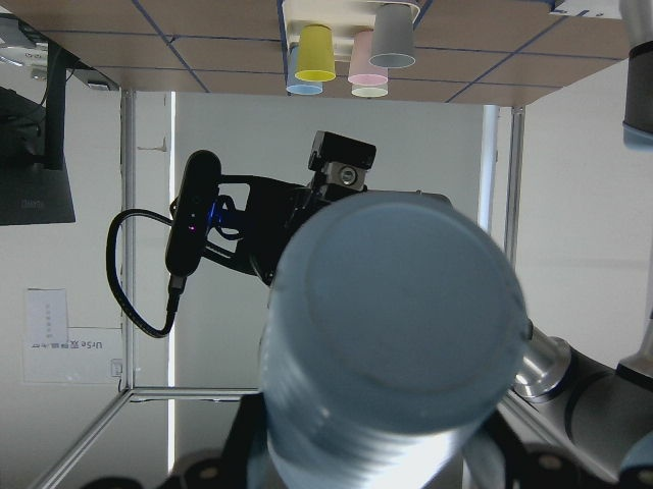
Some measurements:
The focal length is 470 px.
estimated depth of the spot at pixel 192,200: 12.4 in.
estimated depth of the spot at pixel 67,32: 36.4 in.
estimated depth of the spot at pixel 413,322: 4.4 in.
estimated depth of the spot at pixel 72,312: 98.7 in.
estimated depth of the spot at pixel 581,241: 99.2 in.
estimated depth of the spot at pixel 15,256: 97.1 in.
